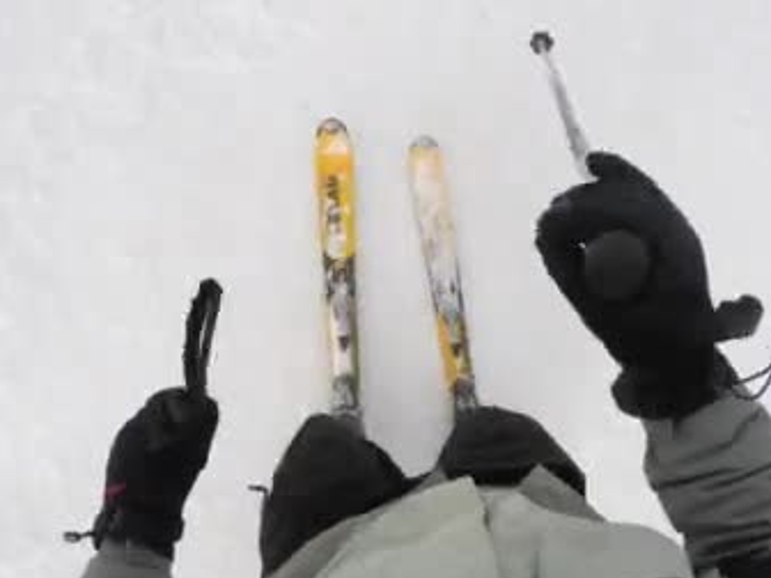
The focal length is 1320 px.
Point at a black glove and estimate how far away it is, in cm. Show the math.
Location: (659, 303)
Edge pixels: (588, 157), (703, 404)
Size in pixels = √((703 - 588)² + (404 - 157)²) = 272 px
True size ≈ 24.9 cm
Depth = focal length × true size / size in pixels = 1320 × 24.9 / 272 = 120.8 cm
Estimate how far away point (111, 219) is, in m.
1.893
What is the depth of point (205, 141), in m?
1.921
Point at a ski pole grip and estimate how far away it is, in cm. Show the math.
Location: (200, 336)
Edge pixels: (191, 395), (209, 278)
Size in pixels = √((209 - 191)² + (395 - 278)²) = 118 px
True size ≈ 12.4 cm
Depth = focal length × true size / size in pixels = 1320 × 12.4 / 118 = 138.7 cm
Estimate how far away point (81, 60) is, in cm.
199.0
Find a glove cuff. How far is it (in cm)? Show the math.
Location: (673, 386)
Edge pixels: (616, 400), (735, 372)
Size in pixels = √((735 - 616)² + (400 - 372)²) = 122 px
True size ≈ 11.1 cm
Depth = focal length × true size / size in pixels = 1320 × 11.1 / 122 = 120.1 cm
